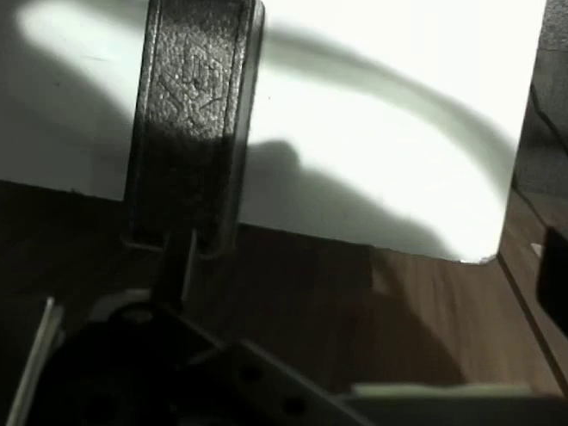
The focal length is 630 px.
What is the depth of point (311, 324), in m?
0.59
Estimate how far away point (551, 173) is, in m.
1.22
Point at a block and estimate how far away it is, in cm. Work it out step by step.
Position in the image: (195, 108)
Endpoints: (135, 111), (248, 125)
Size in pixels = √((248 − 135)² + (125 − 111)²) = 114 px
Physical size ≈ 5.5 cm
Depth = focal length × physical size ÷ size in pixels = 630 × 5.5 ÷ 114 = 30.4 cm
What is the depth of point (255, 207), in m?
0.32
